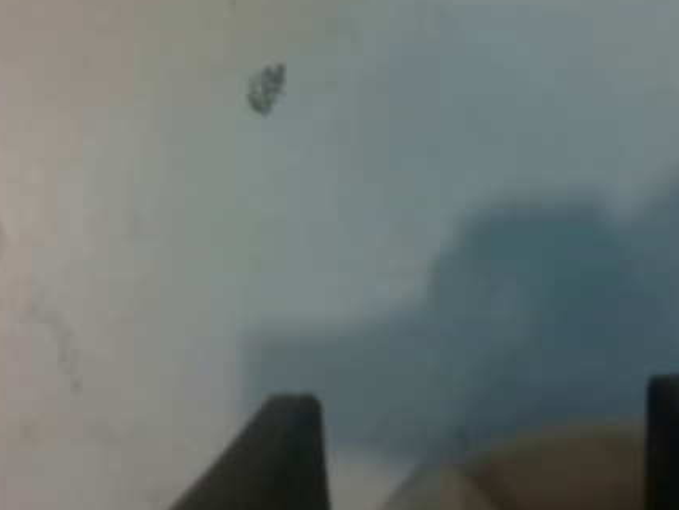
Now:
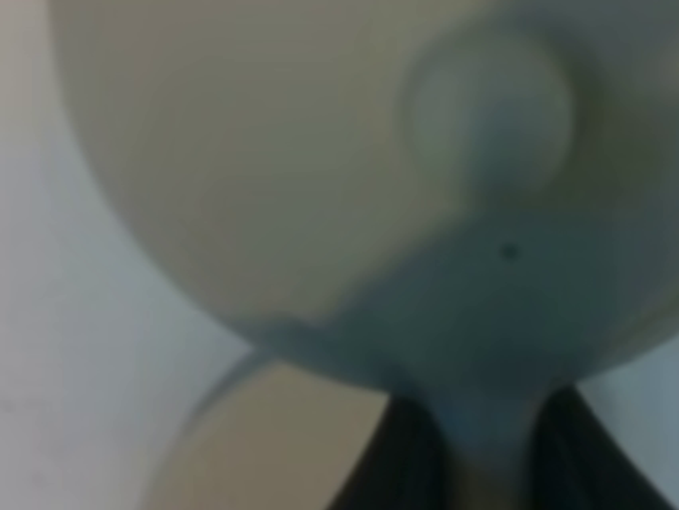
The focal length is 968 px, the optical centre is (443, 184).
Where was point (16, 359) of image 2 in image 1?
[119, 350]
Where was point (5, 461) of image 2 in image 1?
[90, 476]
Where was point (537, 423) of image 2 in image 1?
on the gripper
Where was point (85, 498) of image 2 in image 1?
out of view
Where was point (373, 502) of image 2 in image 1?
on the gripper
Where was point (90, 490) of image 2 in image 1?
out of view
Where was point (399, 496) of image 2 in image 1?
on the gripper
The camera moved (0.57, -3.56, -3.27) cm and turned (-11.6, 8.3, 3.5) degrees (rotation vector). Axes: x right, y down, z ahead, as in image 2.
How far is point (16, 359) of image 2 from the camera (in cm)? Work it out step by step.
In image 1: (119, 350)
Lens distortion: small
Corrected for the turn = (119, 350) rotated by (11.6, -8.3, -3.5) degrees = (-34, 181)
Shift in y = 181 - 359 = -178 px
Pixels from centre = 181 - 184 = -3 px
Depth = (focal length · move down - pixels from centre · move ahead) / shift = (968 · (-3.56) - (-3) · (-3.27)) / (-178) = (-3446.08 - 9.81) / (-178) = -3455.89 / (-178) = 19.4 cm
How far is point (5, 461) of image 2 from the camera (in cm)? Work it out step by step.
In image 1: (90, 476)
Lens distortion: small
Corrected for the turn = (90, 476) rotated by (11.6, -8.3, -3.5) degrees = (-46, 309)
Shift in y = 309 - 461 = -152 px
Pixels from centre = 309 - 184 = 125 px
Depth = (focal length · move down - pixels from centre · move ahead) / shift = (968 · (-3.56) - 125 · (-3.27)) / (-152) = (-3446.08 - (-408.75)) / (-152) = -3037.33 / (-152) = 20.0 cm
